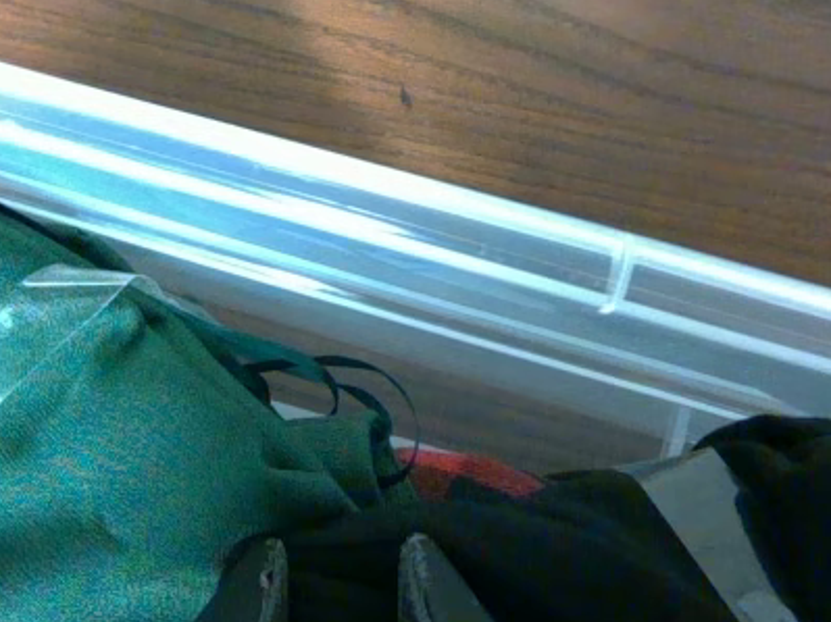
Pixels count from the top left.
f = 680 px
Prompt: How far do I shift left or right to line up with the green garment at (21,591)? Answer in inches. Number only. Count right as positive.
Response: -2.0

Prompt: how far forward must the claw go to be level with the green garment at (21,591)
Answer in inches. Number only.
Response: 0.3

